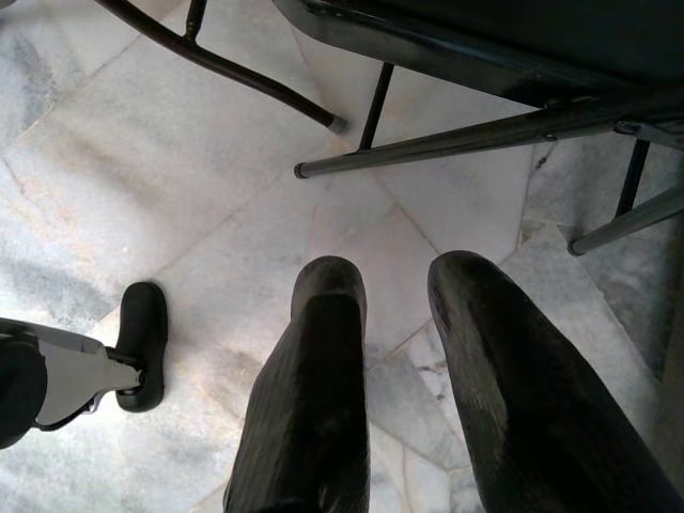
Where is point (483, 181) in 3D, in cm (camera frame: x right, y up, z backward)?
(21.8, 10.8, -65.7)

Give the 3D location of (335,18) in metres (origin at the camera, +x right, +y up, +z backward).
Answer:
(-0.003, 0.143, -0.263)

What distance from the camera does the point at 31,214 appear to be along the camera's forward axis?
0.69m

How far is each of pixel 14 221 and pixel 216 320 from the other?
0.37m

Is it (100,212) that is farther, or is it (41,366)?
(100,212)

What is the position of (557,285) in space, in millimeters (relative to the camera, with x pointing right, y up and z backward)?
(328, -51, -650)

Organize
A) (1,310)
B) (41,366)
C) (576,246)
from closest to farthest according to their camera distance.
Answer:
(41,366) → (576,246) → (1,310)

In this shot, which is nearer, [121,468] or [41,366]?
[41,366]

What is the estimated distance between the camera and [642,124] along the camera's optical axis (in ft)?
0.78

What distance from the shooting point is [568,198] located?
65.1 cm

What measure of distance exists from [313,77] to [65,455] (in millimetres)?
708

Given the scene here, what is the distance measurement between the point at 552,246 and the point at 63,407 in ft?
2.16

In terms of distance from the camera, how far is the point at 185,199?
0.68 metres

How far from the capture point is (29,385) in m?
0.36

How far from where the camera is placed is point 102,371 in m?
0.50

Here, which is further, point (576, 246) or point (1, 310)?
point (1, 310)

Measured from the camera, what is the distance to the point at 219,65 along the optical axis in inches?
21.58

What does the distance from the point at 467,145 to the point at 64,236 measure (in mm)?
642

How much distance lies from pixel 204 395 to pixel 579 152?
685mm

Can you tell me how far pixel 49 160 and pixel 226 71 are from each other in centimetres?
35.9

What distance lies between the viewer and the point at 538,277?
2.137 feet

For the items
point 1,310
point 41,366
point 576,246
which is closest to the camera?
point 41,366

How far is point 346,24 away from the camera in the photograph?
10.45 inches
